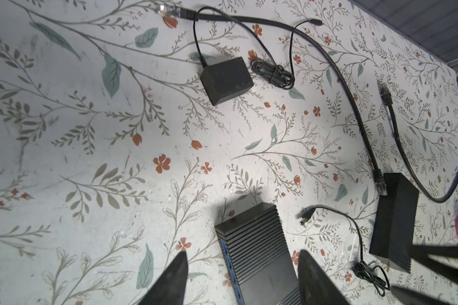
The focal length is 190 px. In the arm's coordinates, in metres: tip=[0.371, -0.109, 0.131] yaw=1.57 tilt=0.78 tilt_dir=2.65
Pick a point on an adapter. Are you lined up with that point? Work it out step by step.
Adapter: at (226, 79)
Where the gripper would land if lowered straight down: (193, 228)
Error right in the image ≈ 0.022 m
Error up in the image ≈ 0.146 m
Image right, in the arm's axes = (cos(yaw), sin(yaw)) = (cos(1.57), sin(1.57)) = (0.001, 1.000)
Image up, in the arm's axes = (-sin(yaw), cos(yaw)) = (-1.000, 0.001)
Move = error right * image right + error up * image up = 0.022 * (0.001, 1.000) + 0.146 * (-1.000, 0.001) = (-0.146, 0.022) m
New position = tip + move = (0.371, -0.109) + (-0.146, 0.022) = (0.225, -0.087) m
Distance to move = sqrt((-0.146)^2 + 0.022^2) = 0.148 m
Lined up (within 0.02 m)? 0.148 >= 0.02, so no
